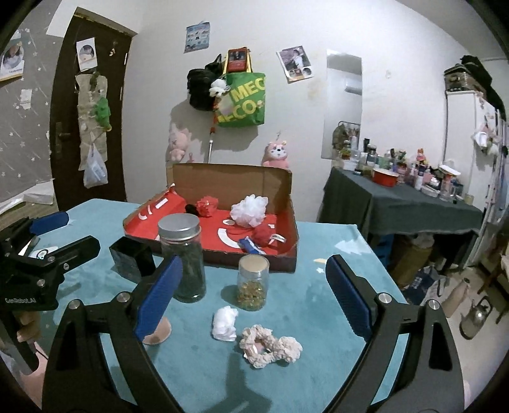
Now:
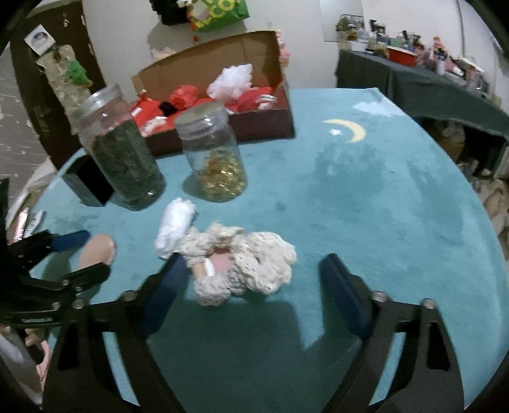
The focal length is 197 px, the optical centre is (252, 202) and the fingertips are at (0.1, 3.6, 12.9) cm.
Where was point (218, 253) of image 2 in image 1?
[257, 340]
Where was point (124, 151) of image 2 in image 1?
[193, 267]
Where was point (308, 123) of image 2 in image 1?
[302, 259]
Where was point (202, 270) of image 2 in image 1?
[253, 350]
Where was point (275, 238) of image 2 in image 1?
[293, 340]
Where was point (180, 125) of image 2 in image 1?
[243, 269]
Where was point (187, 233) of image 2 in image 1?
[235, 327]
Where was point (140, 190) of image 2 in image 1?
[192, 291]
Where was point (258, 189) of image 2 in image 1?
[273, 306]
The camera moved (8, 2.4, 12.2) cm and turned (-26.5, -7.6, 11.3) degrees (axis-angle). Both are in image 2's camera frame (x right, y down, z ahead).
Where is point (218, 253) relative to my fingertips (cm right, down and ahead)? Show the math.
In image 1: (257, 340)
Lens distortion: too large to triangulate
Depth by eye ≈ 12.5 cm
Right of the camera ≈ -2.3 cm
Down from the camera ≈ 3.4 cm
From the fingertips = (right, down, depth) - fingertips = (-2.3, 3.4, 12.5) - (0.1, 3.6, 12.9) = (-2.4, -0.2, -0.4) cm
Is that point where the fingertips would close? maybe
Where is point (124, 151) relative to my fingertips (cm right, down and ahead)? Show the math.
In image 1: (193, 267)
Lens distortion: too large to triangulate
Depth by eye ≈ 14.7 cm
Right of the camera ≈ -11.7 cm
Down from the camera ≈ -4.7 cm
From the fingertips = (right, down, depth) - fingertips = (-11.7, -4.7, 14.7) - (0.1, 3.6, 12.9) = (-11.8, -8.3, 1.8) cm
Is that point where the fingertips would close? no
